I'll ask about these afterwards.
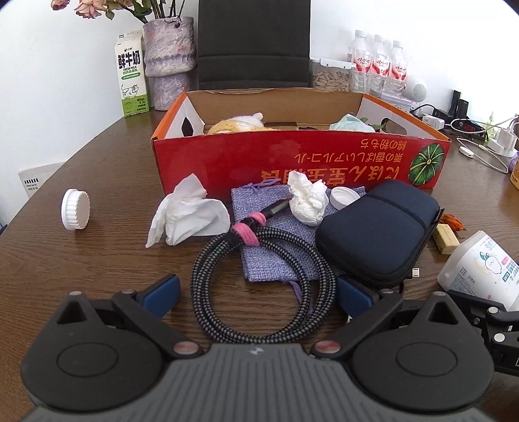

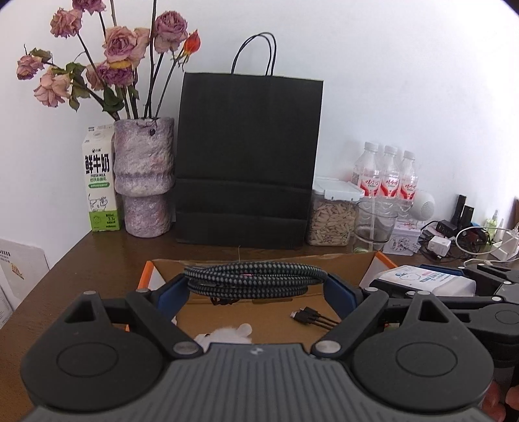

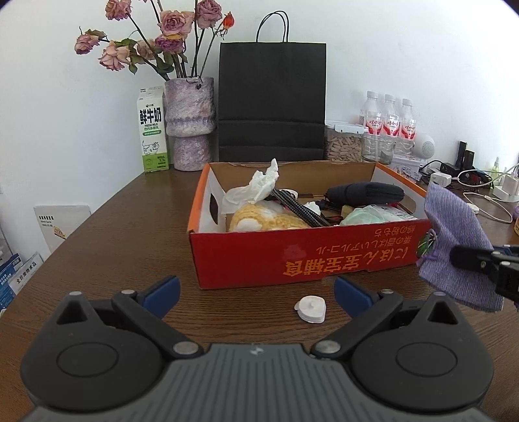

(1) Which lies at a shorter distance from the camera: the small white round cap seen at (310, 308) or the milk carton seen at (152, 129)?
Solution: the small white round cap
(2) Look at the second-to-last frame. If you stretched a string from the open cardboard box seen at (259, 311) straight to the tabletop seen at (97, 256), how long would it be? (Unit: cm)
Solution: ~32 centimetres
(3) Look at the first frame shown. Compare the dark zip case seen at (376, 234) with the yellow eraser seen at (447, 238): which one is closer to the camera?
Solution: the dark zip case
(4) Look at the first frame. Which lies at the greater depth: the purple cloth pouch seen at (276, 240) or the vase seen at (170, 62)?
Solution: the vase
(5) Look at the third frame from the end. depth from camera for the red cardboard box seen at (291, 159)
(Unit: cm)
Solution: ~20 centimetres
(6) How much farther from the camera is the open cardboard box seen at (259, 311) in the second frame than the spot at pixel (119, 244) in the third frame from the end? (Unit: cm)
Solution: 12 centimetres
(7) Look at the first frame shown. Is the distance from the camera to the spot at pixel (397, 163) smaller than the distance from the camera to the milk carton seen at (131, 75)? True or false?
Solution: true
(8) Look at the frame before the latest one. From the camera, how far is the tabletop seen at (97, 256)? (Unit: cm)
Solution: ~38 centimetres
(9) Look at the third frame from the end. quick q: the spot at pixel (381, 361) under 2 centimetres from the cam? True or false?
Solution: false
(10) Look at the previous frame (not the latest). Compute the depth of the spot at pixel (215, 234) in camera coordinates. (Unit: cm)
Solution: ~47 centimetres
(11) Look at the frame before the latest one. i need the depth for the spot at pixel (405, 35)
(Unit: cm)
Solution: ~41 centimetres
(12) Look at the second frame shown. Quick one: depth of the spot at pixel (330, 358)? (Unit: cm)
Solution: ~6 centimetres
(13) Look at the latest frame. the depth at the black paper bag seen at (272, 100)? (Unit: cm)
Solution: ~52 centimetres
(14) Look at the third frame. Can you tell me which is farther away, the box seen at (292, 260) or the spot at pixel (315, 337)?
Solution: the box seen at (292, 260)
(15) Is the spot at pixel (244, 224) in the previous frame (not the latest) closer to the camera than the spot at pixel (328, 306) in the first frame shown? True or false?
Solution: false
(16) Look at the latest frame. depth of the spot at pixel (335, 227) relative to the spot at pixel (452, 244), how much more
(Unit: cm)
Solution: ~7 centimetres
